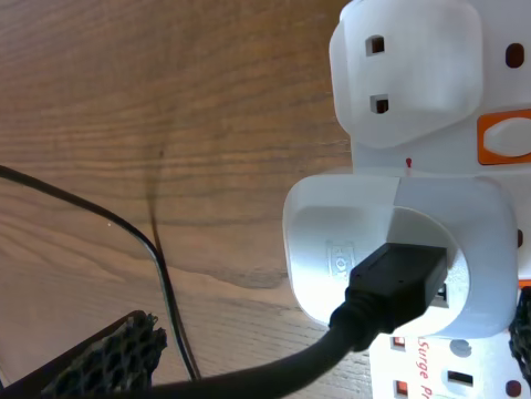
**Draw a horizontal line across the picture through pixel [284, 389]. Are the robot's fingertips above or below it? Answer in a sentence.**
The robot's fingertips appear above pixel [284, 389] in the picture.

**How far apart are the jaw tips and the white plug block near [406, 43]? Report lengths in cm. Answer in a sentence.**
Right now, the white plug block near [406, 43] is 8.6 cm from the gripper tips.

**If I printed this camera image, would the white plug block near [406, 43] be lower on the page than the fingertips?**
No.

